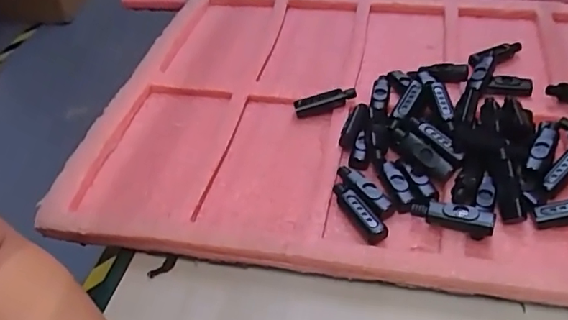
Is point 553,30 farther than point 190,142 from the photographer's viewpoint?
Yes

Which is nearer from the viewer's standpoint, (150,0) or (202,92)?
(202,92)

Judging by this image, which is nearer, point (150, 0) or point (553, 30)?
point (553, 30)

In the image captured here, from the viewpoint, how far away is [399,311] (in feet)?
1.138

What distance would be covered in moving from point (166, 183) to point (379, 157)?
0.557 feet

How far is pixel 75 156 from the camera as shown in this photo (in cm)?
44.4

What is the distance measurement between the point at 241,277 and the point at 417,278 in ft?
0.400

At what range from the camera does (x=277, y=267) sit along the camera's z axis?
1.216 ft

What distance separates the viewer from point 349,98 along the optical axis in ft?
1.552

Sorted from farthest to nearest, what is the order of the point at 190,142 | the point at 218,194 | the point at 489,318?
the point at 190,142, the point at 218,194, the point at 489,318

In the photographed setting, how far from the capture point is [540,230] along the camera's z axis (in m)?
0.367

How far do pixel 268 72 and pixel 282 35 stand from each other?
78 mm

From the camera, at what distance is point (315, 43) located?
0.567m

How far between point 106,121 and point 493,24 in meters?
0.412

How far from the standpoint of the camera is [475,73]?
0.465 metres

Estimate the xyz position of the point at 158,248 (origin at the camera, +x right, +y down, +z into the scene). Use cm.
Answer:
(-8.9, 6.3, 38.4)

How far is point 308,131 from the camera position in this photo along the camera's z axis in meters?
0.466

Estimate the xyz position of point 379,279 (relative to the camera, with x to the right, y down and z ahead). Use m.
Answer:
(0.064, 0.080, 0.353)

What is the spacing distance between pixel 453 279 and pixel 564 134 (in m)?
0.170

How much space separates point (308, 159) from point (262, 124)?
6.5 centimetres

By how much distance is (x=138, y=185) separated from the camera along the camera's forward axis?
430 millimetres

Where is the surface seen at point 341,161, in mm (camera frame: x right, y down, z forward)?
(47, 1, 428)

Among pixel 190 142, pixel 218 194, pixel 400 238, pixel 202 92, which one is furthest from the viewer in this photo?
pixel 202 92
